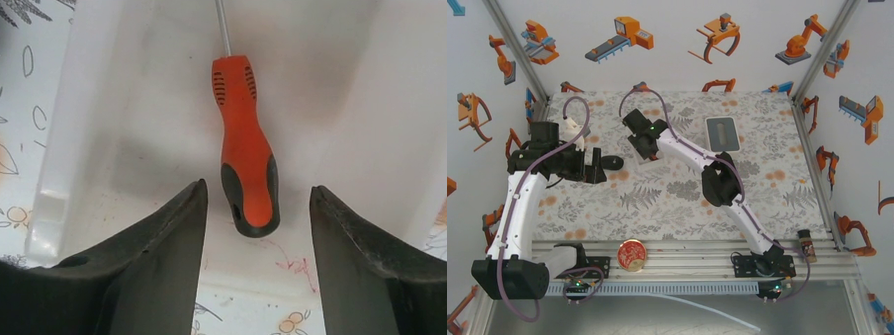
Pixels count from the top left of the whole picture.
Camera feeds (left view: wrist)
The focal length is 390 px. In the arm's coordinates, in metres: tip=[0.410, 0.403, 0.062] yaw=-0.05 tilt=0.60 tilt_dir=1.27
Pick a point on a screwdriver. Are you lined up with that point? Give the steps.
Screwdriver: at (245, 153)
Where the gripper would land if lowered vertically: (252, 177)
Gap right in the picture: about -0.002 m
Gap up in the picture: about 0.010 m
Picture right, in the arm's axes = (cos(yaw), sin(yaw)) = (cos(-0.05), sin(-0.05)) = (0.999, -0.050)
Picture up, in the arm's axes = (-sin(yaw), cos(yaw)) = (0.050, 0.999)
Move = gap right * picture right + gap up * picture up = -0.002 * (0.999, -0.050) + 0.010 * (0.050, 0.999) = (-0.001, 0.010) m
Goal = tip + move = (0.410, 0.403) + (-0.001, 0.010) = (0.409, 0.413) m
Length of the move = sqrt((-0.001)^2 + 0.010^2) = 0.010 m
Lined up (within 0.02 m)? 0.010 < 0.02, so yes
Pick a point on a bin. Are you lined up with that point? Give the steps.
Bin: at (72, 153)
Where the gripper would land if lowered vertically: (252, 177)
Gap right in the picture: about -0.078 m
Gap up in the picture: about 0.004 m
Picture right, in the arm's axes = (cos(yaw), sin(yaw)) = (cos(-0.05), sin(-0.05)) = (0.999, -0.050)
Picture up, in the arm's axes = (-sin(yaw), cos(yaw)) = (0.050, 0.999)
Move = gap right * picture right + gap up * picture up = -0.078 * (0.999, -0.050) + 0.004 * (0.050, 0.999) = (-0.078, 0.008) m
Goal = tip + move = (0.410, 0.403) + (-0.078, 0.008) = (0.332, 0.411) m
Length of the move = sqrt((-0.078)^2 + 0.008^2) = 0.078 m
Lined up (within 0.02 m)? 0.078 >= 0.02, so no
